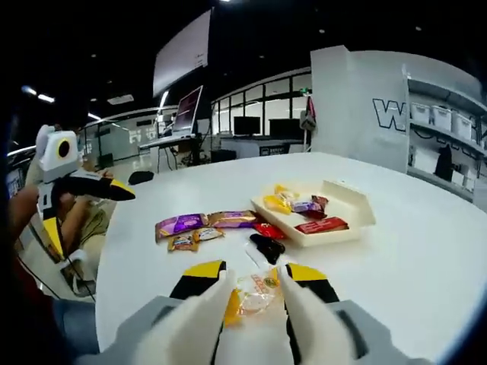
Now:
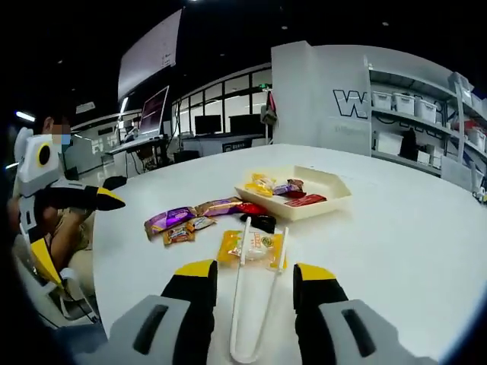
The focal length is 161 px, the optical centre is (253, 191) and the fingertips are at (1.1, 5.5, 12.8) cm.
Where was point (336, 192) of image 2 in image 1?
[360, 217]
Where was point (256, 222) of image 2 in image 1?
[261, 247]
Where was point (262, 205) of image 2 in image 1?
[274, 224]
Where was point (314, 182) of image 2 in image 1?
[340, 201]
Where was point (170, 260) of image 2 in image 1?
[169, 268]
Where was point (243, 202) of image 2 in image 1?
[255, 218]
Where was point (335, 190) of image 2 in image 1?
[359, 214]
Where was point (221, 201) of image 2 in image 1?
[233, 213]
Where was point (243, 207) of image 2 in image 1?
[254, 225]
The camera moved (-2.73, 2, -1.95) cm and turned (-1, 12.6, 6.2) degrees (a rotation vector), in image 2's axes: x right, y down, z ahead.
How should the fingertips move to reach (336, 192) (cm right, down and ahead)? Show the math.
In image 1: (360, 217)
Lens distortion: too large to triangulate
Depth by eye ~ 28.4 cm
Right of the camera ~ 16.3 cm
Down from the camera ~ 0.3 cm
From the fingertips = (right, down, depth) - fingertips = (16.3, 0.3, 28.4) - (1.1, 5.5, 12.8) = (15.2, -5.2, 15.6) cm
Would the fingertips close on that exact spot? no
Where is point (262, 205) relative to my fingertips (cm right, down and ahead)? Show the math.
In image 1: (274, 224)
Lens distortion: small
Without the rotation = (274, 224) rotated by (1, -12.6, -6.2) degrees = (242, 220)
Shift in x = 242 - 262 = -20 px
Pixels from centre = 242 - 253 = -11 px
Depth = (focal length * move right - pixels from centre * move ahead) / shift = (161 * (-2.73) - (-11) * (-1.95)) / (-20) = (-439.53 - 21.45) / (-20) = -460.98 / (-20) = 23.0 cm
Right of the camera = (x - centre x) * depth / focal length = (262 - 253) * 23.0 / 161 = 1.3 cm
Down from the camera = (y - centre y) * depth / focal length = (205 - 191) * 23.0 / 161 = 2.0 cm
From the fingertips = (right, down, depth) - fingertips = (1.3, 2.0, 23.0) - (1.1, 5.5, 12.8) = (0.2, -3.5, 10.2) cm
Would the fingertips close on that exact spot? no
